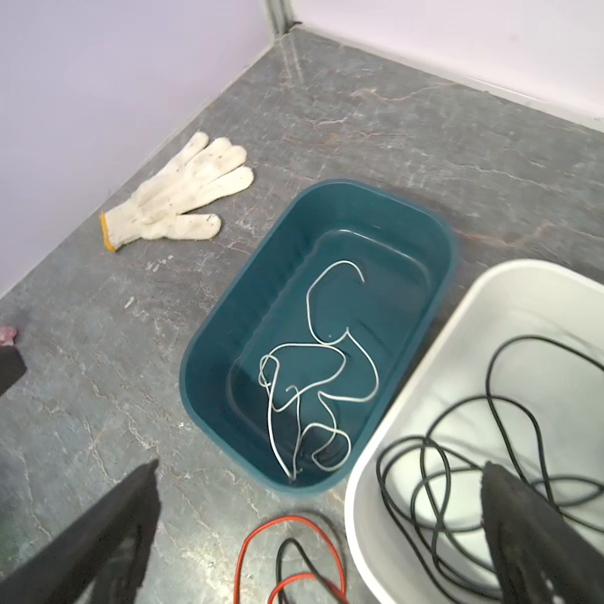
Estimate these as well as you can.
Question: If the right side of the image is trimmed away right up to the gripper, is the white knit glove removed?
Answer: No

Question: Would a person facing the camera need to reach to their right to get the white knit glove?
Answer: Yes

Question: Sweeping sideways from the photo's centre, which direction gets you to the white bin seen at (x=529, y=296) before you hit the edge, left or right?
Answer: Right

